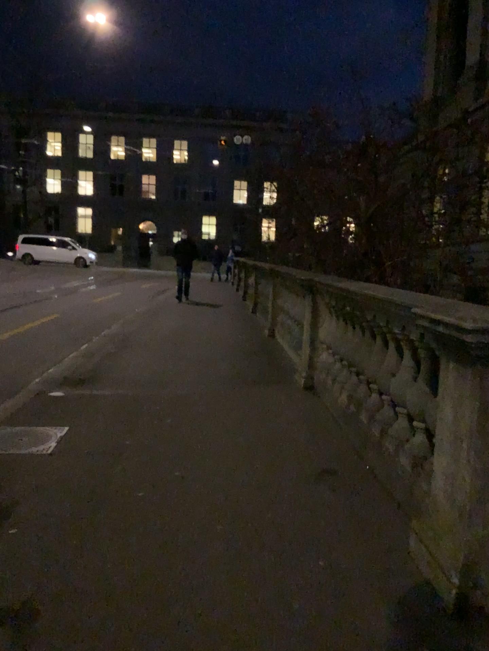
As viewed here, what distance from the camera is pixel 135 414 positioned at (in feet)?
13.9

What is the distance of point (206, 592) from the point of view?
6.80 feet

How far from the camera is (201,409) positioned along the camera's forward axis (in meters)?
4.39

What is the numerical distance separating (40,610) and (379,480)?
1841mm

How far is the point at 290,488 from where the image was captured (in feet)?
9.78

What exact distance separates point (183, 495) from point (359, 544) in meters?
0.95

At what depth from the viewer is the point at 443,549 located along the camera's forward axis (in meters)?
2.02

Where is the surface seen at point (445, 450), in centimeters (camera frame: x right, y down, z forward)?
(78, 51, 211)

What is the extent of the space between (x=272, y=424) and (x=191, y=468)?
97 centimetres

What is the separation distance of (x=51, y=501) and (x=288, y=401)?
229cm

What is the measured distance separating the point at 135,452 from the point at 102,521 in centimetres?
88

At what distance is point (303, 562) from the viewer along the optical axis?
7.48 ft

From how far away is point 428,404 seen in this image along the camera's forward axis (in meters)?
2.75

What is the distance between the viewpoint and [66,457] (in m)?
3.36

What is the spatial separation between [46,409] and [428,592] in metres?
3.18

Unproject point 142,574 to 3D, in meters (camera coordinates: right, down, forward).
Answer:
(-0.40, 1.02, 2.18)

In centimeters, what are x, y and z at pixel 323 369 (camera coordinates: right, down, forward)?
(70, 44, 481)

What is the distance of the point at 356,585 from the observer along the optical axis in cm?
212
